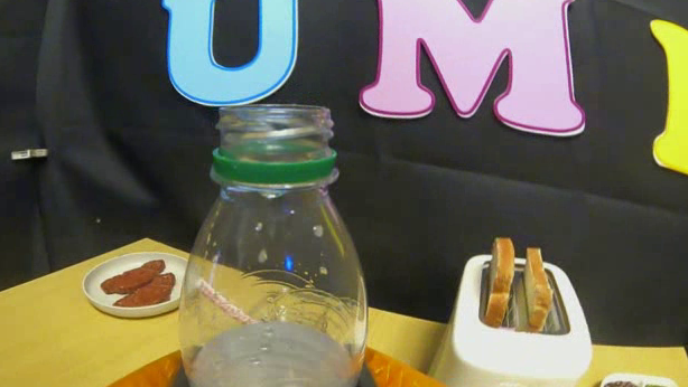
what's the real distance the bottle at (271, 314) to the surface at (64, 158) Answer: Just about 41.8 inches.
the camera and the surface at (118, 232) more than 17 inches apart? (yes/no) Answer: yes
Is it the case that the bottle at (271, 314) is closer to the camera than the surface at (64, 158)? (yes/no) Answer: yes
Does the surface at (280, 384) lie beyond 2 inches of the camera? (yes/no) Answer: yes
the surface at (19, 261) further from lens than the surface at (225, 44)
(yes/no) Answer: yes
